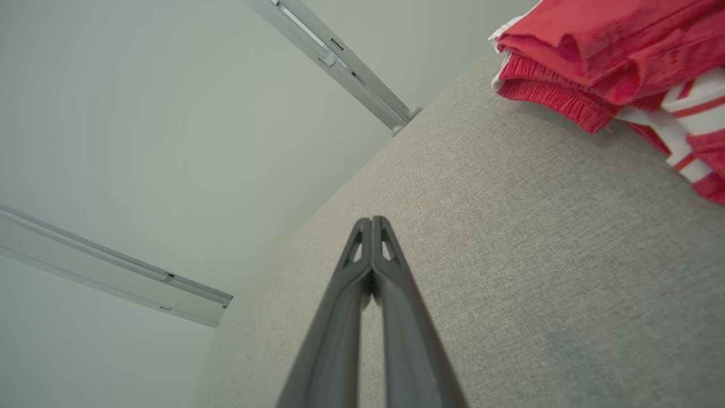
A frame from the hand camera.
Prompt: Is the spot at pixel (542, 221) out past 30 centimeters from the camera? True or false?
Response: False

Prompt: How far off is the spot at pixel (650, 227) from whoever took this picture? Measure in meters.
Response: The spot at pixel (650, 227) sits about 0.133 meters away.

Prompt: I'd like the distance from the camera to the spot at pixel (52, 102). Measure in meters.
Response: The spot at pixel (52, 102) sits about 0.589 meters away.

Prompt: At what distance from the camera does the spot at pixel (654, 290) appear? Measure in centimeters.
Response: About 12.1 centimeters.

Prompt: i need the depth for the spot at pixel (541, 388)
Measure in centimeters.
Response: 13.7 centimeters.

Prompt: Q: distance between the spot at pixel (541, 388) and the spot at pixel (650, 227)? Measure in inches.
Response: Roughly 3.9 inches.

